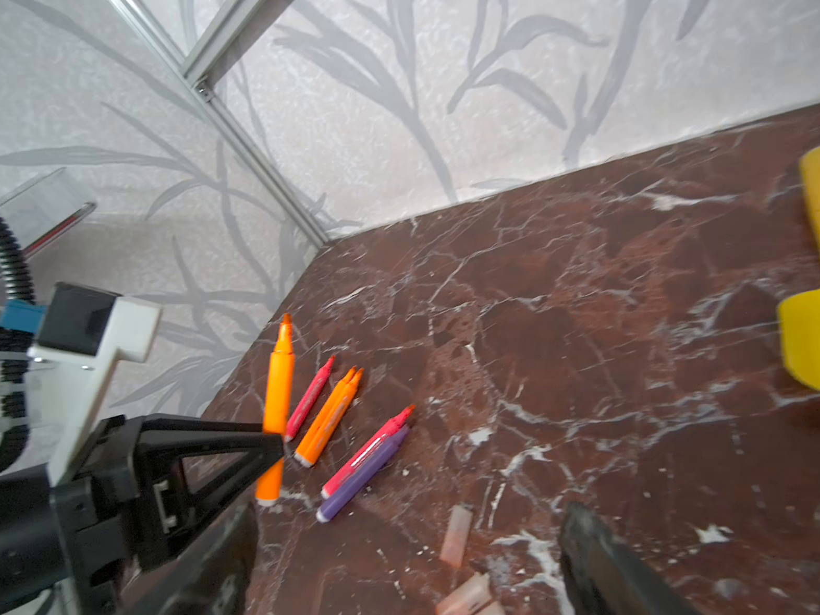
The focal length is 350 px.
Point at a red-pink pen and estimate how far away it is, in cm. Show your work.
Pixel: (394, 424)
Edge pixels: (322, 496), (414, 405)
Size in the image = sqrt((414 - 322)^2 + (496 - 405)^2) = 129 px
Real size ≈ 12.3 cm
Distance = focal length * real size / size in the image = 350 * 12.3 / 129 = 33.4 cm
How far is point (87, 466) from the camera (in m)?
0.17
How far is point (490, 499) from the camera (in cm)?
27.4
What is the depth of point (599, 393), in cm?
27.9
